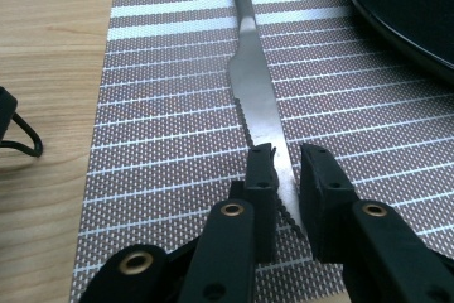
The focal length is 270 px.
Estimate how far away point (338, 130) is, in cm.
12.9
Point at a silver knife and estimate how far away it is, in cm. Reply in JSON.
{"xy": [251, 83], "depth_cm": 14.2}
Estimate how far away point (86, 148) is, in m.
0.121
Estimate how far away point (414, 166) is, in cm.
12.1
